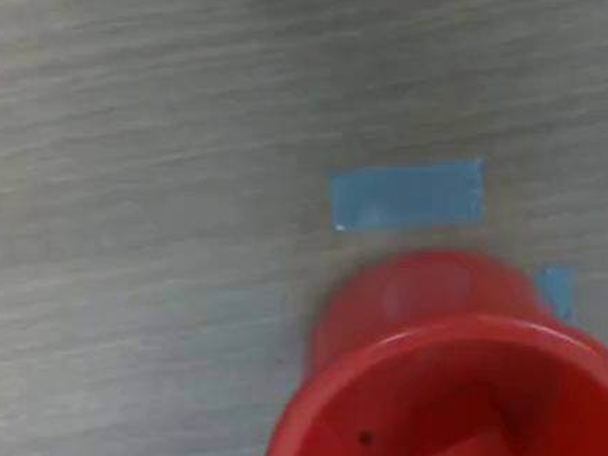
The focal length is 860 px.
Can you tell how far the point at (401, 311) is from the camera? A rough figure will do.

approx. 193 millimetres

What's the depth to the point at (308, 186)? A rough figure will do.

approx. 249 millimetres

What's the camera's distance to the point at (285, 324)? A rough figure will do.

approx. 262 millimetres

